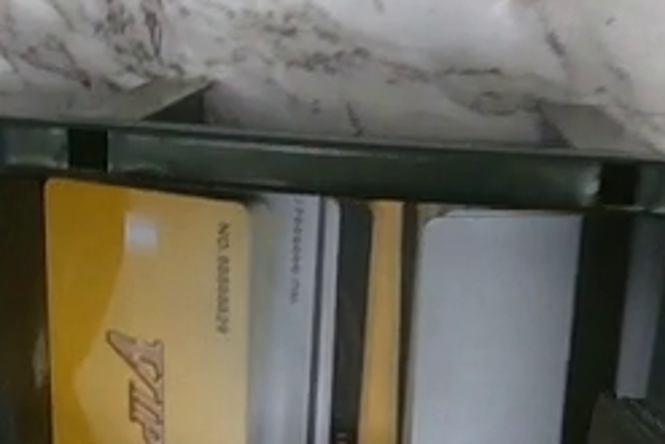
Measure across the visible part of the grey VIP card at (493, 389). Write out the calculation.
Real size ≈ 3.6 cm
Opposite edges: (411, 382), (564, 396)
Apparent size = sqrt((564 - 411)^2 + (396 - 382)^2) = 154 px
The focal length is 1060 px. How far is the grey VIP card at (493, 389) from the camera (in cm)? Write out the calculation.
Depth = focal length * real size / apparent size = 1060 * 3.6 / 154 = 24.8 cm
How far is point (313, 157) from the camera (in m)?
0.176
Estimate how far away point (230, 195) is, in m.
0.228
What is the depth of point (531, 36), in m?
0.243
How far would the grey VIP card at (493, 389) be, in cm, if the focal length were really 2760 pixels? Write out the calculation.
Depth = focal length * real size / apparent size = 2760 * 3.6 / 154 = 64.5 cm
